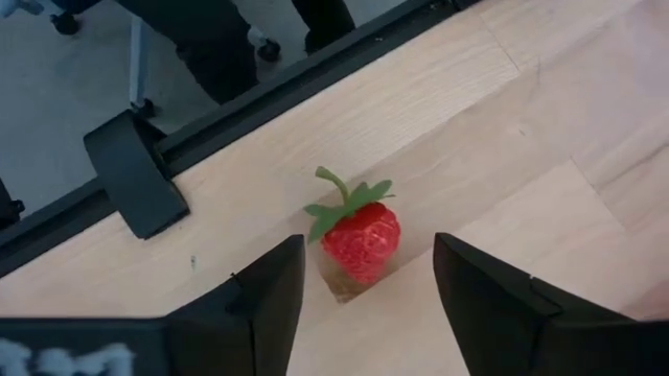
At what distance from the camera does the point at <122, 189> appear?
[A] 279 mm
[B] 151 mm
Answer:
B
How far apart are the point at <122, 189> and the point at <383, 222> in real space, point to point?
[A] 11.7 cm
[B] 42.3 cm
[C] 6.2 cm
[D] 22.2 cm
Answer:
A
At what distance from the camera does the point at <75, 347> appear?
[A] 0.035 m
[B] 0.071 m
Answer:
A
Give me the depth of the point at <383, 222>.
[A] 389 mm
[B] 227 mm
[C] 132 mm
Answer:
C
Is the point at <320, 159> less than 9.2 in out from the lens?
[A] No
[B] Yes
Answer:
B
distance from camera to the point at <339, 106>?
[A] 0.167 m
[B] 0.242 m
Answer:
A
